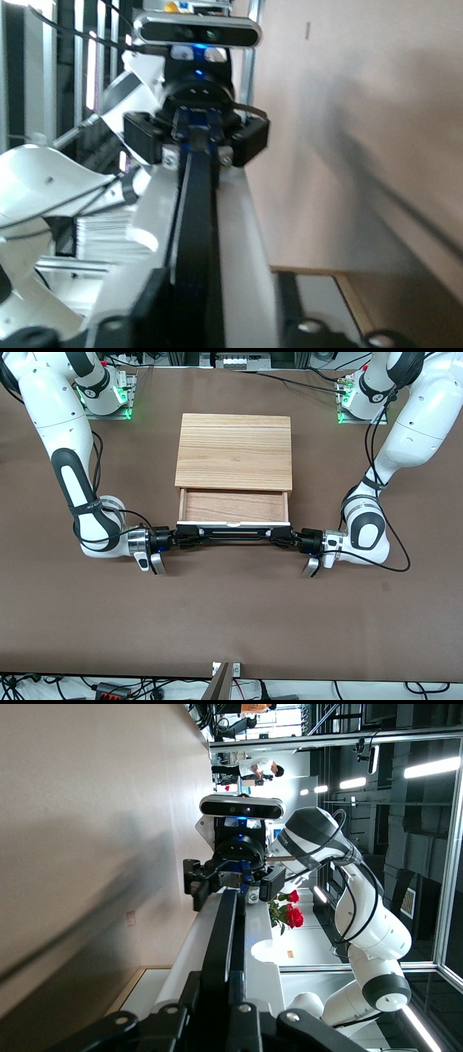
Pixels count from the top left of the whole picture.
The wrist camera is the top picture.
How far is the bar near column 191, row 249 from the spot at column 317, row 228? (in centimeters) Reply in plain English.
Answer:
Straight-line distance, the bar near column 191, row 249 to the spot at column 317, row 228: 39.5 cm.
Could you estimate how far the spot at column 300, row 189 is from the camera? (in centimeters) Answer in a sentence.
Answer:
The camera sees the spot at column 300, row 189 at a depth of 63.1 cm.
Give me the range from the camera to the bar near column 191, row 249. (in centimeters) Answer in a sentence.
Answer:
Seen from the camera, the bar near column 191, row 249 lies at a depth of 15.6 cm.
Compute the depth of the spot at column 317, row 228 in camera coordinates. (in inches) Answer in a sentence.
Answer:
The spot at column 317, row 228 lies at roughly 20.8 in from the camera.
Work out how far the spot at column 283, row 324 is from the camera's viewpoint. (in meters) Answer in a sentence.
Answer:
The depth of the spot at column 283, row 324 is 0.127 m.
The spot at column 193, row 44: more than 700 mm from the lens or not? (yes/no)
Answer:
no
